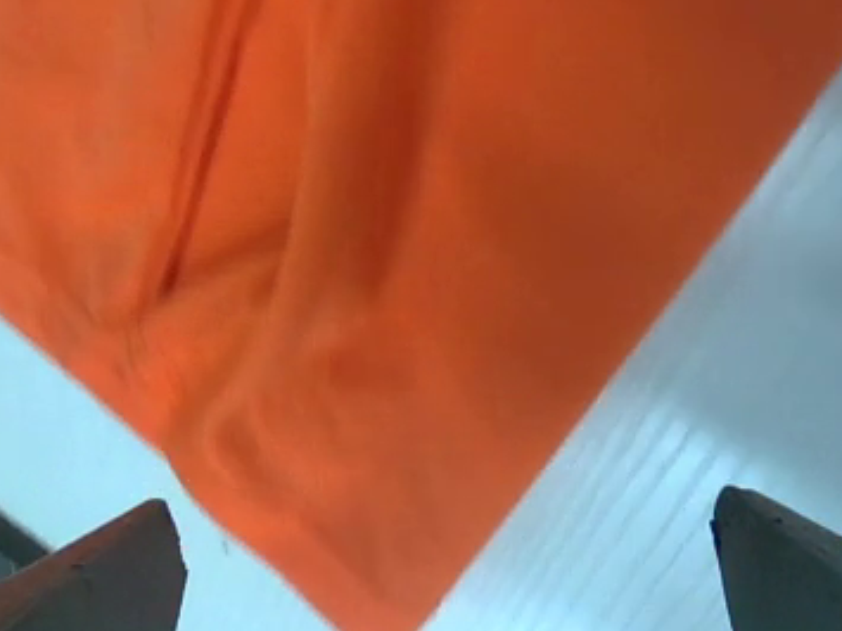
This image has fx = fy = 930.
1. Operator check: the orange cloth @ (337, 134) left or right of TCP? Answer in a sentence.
Pretty sure it's left.
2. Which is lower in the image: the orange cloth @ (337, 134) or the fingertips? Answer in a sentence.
In the image, the fingertips appear lower than the orange cloth @ (337, 134).
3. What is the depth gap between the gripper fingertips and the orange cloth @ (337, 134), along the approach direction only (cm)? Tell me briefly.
Roughly 8.4 cm ahead of the tips.
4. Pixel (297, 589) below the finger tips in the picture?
Yes.
